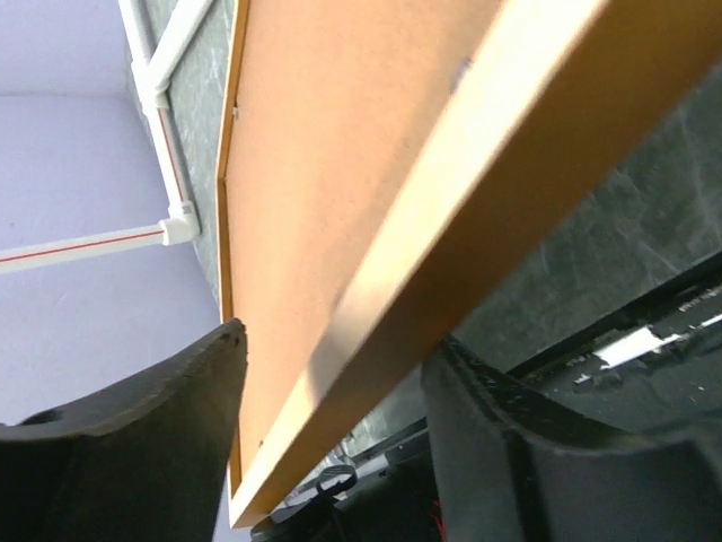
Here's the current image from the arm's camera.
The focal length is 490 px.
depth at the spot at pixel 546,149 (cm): 7.3
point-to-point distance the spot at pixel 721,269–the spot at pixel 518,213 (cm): 13.9
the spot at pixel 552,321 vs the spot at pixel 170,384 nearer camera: spot at pixel 170,384
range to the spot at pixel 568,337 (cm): 23.4
